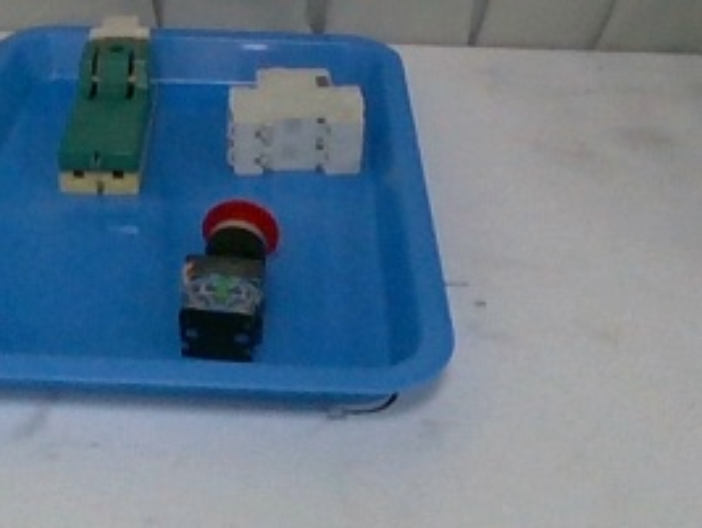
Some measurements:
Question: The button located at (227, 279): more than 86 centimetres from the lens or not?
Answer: No

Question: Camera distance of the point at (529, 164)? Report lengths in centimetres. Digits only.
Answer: 62.8

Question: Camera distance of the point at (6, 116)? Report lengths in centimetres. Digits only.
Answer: 61.1

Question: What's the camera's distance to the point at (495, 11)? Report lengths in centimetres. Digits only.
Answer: 72.4

